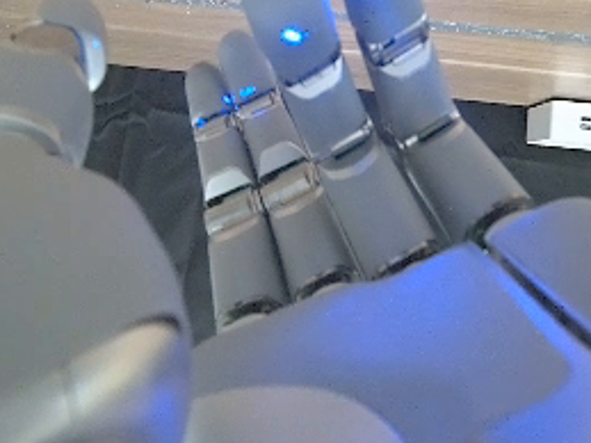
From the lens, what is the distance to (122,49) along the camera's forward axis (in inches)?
22.25

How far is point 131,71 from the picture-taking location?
2.136 ft

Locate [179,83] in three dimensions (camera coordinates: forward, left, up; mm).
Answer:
(649, 148, 165)

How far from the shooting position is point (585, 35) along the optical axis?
1.202 ft

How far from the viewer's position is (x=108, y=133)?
65.5 cm

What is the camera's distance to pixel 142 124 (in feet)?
2.14

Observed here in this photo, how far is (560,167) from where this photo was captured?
0.64 metres

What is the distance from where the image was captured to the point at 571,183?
638mm

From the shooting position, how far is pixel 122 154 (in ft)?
2.15

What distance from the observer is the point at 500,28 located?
1.220ft

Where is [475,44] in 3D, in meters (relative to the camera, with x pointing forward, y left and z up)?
(0.417, -0.154, 0.139)
